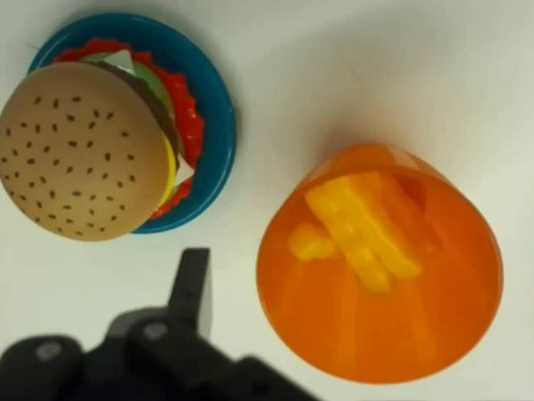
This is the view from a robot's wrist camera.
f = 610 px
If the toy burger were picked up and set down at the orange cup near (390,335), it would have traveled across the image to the right.
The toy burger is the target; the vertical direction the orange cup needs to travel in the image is up.
